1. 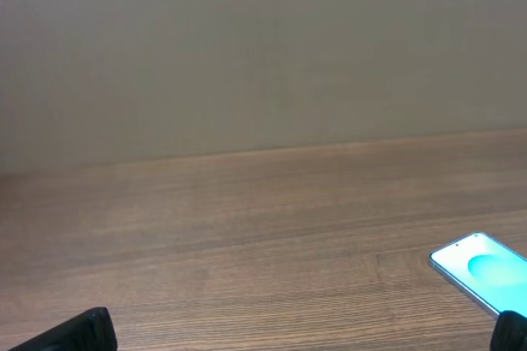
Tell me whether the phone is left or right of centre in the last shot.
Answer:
right
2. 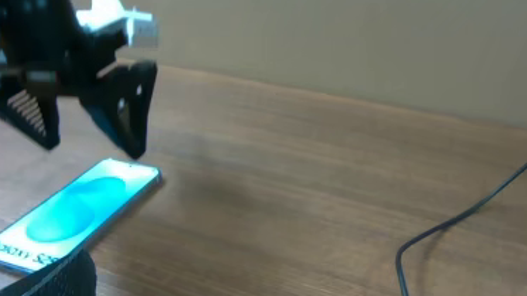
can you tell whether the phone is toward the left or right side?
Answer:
left
